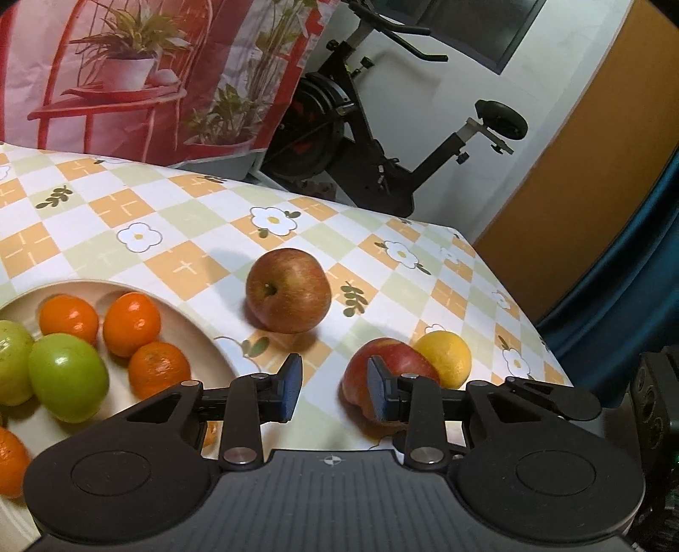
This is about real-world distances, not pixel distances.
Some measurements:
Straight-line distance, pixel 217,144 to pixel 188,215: 816 mm.
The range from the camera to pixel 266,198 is 382 mm.
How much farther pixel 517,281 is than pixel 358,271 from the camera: 466 mm.
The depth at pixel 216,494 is 47 mm.
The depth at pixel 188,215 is 292 mm.
